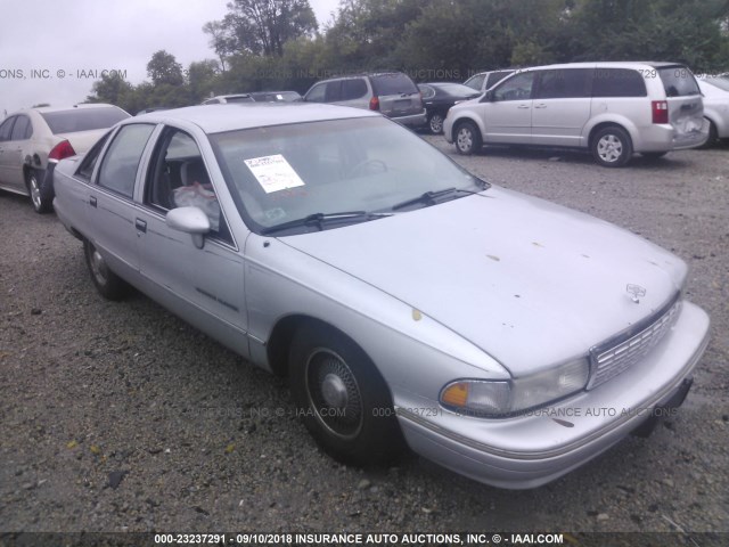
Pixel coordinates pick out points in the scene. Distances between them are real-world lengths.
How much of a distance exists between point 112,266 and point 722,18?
20.4m

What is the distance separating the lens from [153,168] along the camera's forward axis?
13.1 ft

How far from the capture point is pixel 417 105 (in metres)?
15.1

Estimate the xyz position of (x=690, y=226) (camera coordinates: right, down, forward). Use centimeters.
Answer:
(334, -48, 653)

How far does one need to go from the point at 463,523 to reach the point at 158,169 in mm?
2749

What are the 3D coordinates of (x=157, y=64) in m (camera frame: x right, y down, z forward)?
(-17.82, -18.02, 55.06)

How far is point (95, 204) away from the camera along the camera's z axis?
4.62 metres

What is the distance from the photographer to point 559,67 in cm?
1055

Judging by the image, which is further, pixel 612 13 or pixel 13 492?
pixel 612 13

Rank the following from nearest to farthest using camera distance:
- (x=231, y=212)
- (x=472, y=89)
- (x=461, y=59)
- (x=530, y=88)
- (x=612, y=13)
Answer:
(x=231, y=212) < (x=530, y=88) < (x=472, y=89) < (x=612, y=13) < (x=461, y=59)

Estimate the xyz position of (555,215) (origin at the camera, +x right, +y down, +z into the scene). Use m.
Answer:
(1.08, -0.32, 3.60)

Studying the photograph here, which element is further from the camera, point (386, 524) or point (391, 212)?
point (391, 212)

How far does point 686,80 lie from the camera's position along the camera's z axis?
32.0 ft

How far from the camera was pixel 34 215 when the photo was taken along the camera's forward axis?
29.0ft

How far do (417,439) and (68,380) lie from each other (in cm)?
247

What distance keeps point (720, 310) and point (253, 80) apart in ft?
128

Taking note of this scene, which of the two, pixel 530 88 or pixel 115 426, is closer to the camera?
pixel 115 426

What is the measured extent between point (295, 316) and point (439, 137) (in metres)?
13.7

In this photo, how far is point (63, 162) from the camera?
5598 millimetres

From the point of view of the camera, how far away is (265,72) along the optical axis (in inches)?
1591

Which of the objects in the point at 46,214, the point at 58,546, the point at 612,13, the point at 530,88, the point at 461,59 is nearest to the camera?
the point at 58,546

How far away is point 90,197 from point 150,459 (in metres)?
2.39

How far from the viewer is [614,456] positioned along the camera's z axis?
294 centimetres
